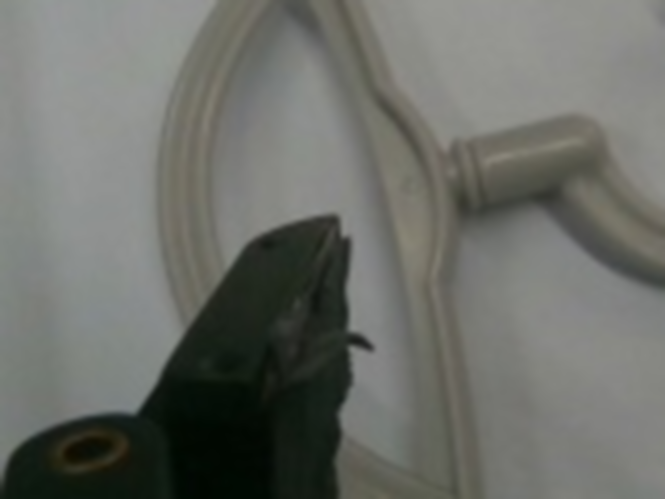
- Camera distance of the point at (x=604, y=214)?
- 6.4 inches.
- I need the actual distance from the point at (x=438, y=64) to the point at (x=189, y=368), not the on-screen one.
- 4.8 inches.
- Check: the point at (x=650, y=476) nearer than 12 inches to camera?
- Yes.
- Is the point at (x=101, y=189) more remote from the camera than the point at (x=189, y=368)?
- Yes.
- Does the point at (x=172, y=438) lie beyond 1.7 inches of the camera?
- Yes.
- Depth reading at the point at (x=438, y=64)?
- 7.2 inches.
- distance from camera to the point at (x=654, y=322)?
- 6.2 inches.
